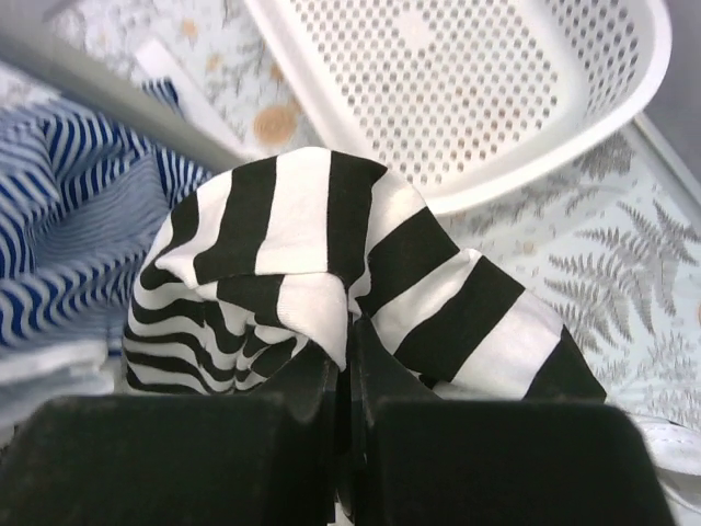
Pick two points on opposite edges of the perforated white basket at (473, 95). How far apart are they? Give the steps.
Actual size ≈ 22.5 cm
Edges: (302, 106), (643, 106)
Size in the image = 643 − 302 = 341 px
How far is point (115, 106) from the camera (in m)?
0.213
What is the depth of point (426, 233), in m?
0.158
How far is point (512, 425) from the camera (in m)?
0.033
